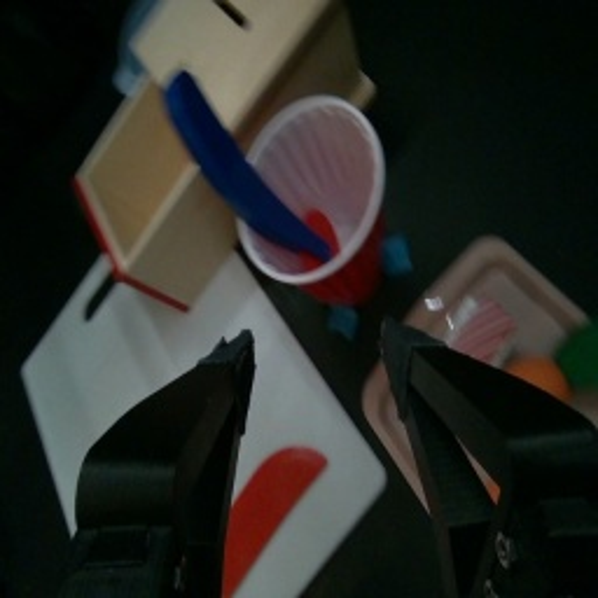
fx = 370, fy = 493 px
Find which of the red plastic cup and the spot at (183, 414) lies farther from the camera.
the red plastic cup
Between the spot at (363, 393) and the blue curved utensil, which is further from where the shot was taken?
the spot at (363, 393)
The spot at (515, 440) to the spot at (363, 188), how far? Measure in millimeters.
222 millimetres
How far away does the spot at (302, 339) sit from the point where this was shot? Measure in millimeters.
324 millimetres
